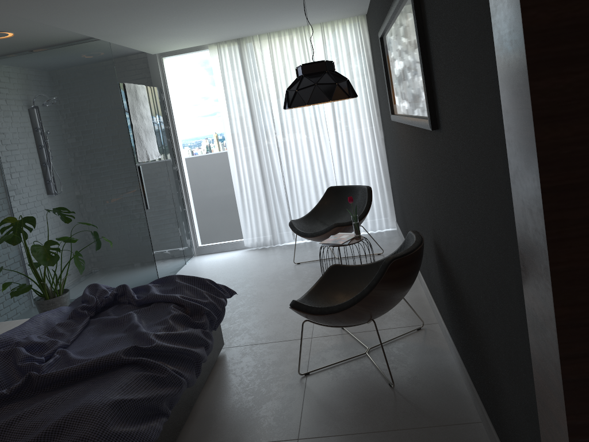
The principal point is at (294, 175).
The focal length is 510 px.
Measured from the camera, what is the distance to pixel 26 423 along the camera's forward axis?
2.02 meters

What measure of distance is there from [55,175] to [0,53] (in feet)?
4.13

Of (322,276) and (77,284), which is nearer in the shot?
(322,276)

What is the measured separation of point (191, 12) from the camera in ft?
13.8

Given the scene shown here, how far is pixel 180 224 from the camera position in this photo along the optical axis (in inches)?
237

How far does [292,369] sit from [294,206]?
308 centimetres

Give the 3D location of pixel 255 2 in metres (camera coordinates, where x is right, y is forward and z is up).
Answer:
(-0.32, 4.21, 1.43)

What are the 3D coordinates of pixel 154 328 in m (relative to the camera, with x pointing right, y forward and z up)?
(-0.72, 2.62, -0.79)

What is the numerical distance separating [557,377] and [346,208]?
4.78 meters

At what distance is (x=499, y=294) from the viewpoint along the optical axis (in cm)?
168

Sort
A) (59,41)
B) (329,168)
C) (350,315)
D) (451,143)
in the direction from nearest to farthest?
(451,143)
(350,315)
(59,41)
(329,168)

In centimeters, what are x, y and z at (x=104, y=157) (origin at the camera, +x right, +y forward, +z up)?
(-188, 504, 18)

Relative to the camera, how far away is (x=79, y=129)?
5023 mm

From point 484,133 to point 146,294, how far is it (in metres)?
2.29

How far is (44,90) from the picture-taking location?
16.4 feet

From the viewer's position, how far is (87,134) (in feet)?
16.5

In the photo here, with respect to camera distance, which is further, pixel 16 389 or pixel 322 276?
pixel 322 276

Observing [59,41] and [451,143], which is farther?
[59,41]

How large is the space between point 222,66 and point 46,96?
1909mm

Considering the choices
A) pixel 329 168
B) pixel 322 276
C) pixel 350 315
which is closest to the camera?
pixel 350 315

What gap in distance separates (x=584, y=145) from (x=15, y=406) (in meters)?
2.43

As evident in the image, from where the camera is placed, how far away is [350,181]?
19.7 feet

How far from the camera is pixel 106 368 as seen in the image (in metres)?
2.29
